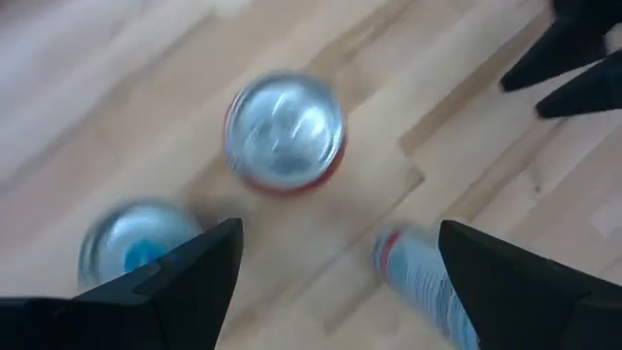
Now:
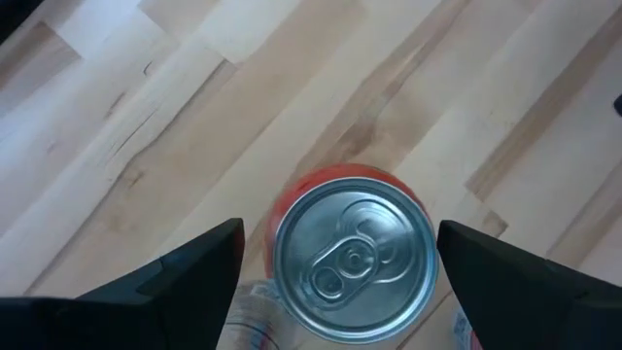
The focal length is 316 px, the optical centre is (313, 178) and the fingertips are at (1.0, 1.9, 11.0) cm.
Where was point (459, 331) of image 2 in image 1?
[373, 254]
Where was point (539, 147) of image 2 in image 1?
[457, 121]
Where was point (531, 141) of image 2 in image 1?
[451, 115]
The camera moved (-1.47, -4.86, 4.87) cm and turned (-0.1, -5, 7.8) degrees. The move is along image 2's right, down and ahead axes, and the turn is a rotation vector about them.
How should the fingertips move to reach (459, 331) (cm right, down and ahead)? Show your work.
Same point in image 1: (373, 254)
Lens distortion: small
Without the rotation = (373, 254) rotated by (0.1, 5, -7.8) degrees = (412, 244)
Parallax in y = 244 - 331 = -87 px
Pixels from centre = 244 - 178 = 66 px
Depth = (focal length * move down - pixels from centre * move ahead) / parallax = (316 * (-4.86) - 66 * 4.87) / (-87) = (-1535.76 - 321.42) / (-87) = -1857.18 / (-87) = 21.3 cm
Right of the camera ~ 10.0 cm
Down from the camera ~ 10.5 cm
Offset = (right, down, depth) - fingertips = (10.0, 10.5, 21.3) - (1.0, 1.9, 11.0) = (9.0, 8.6, 10.3) cm
Would the fingertips close on that exact spot? no
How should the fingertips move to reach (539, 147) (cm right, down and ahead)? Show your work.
Same point in image 1: (457, 121)
Lens distortion: small
Without the rotation = (457, 121) rotated by (0.1, 5, -7.8) degrees = (482, 96)
Parallax in x = 482 - 539 = -57 px
Pixels from centre = 482 - 313 = 169 px
Depth = (focal length * move right - pixels from centre * move ahead) / parallax = (316 * (-1.47) - 169 * 4.87) / (-57) = (-464.52 - 823.03) / (-57) = -1287.55 / (-57) = 22.6 cm
Right of the camera ~ 16.4 cm
Down from the camera ~ -2.2 cm
Offset = (right, down, depth) - fingertips = (16.4, -2.2, 22.6) - (1.0, 1.9, 11.0) = (15.4, -4.1, 11.6) cm
Would the fingertips close on that exact spot? no
